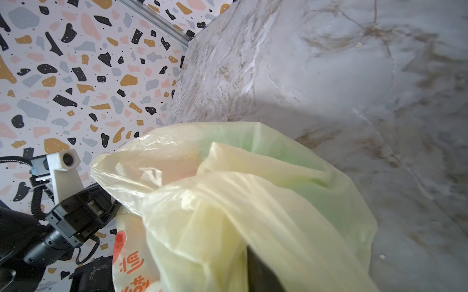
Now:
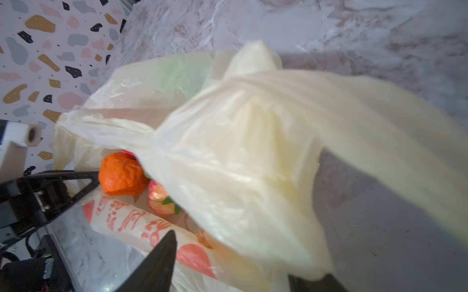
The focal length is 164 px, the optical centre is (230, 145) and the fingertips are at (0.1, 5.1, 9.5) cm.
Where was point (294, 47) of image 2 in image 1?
[349, 111]
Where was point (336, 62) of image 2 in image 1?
[416, 147]
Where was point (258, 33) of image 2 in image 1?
[302, 85]
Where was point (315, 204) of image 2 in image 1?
out of view
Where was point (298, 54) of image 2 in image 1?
[355, 122]
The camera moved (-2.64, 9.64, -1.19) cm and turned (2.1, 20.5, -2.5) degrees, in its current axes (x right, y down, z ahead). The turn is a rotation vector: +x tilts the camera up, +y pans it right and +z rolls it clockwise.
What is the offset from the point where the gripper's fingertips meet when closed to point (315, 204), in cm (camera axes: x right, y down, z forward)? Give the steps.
Same point in image 1: out of view, so can't triangulate
Depth ≈ 15.1 cm
Right of the camera ≈ 7.8 cm
Down from the camera ≈ 5.1 cm
From the fingertips = (right, down, depth) − fingertips = (7.8, 5.1, 15.1) − (0.1, 5.1, 9.5) = (7.7, 0.0, 5.6) cm
Is that point where the fingertips would close? no
